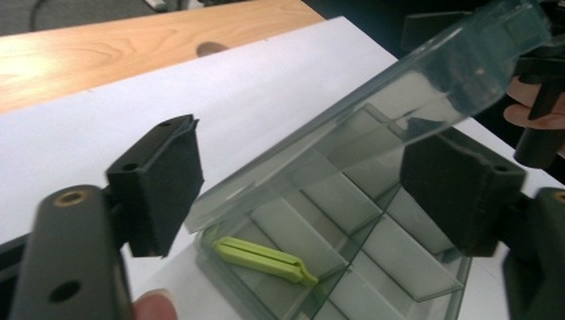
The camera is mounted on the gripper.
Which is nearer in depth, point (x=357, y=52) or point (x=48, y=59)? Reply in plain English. For point (x=357, y=52) versus point (x=48, y=59), closer to the camera is point (x=48, y=59).
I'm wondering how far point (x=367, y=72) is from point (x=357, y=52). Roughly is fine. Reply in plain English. Point (x=357, y=52) and point (x=367, y=72) are 5 centimetres apart.
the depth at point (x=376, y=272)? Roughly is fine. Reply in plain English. Looking through the camera, point (x=376, y=272) is about 21 centimetres away.
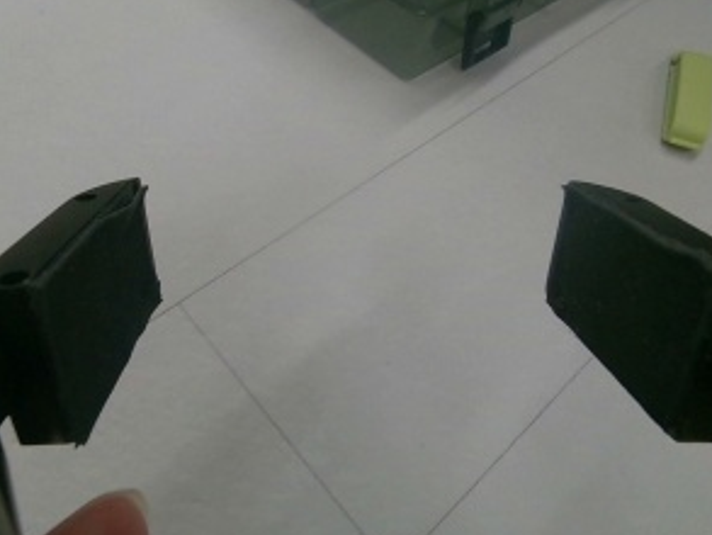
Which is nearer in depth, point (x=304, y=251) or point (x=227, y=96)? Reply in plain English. For point (x=304, y=251) versus point (x=227, y=96), closer to the camera is point (x=304, y=251).
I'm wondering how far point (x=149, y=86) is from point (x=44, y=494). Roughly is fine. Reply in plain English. Point (x=44, y=494) and point (x=149, y=86) are 16 centimetres apart.
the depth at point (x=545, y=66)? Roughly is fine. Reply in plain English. Looking through the camera, point (x=545, y=66) is about 24 centimetres away.
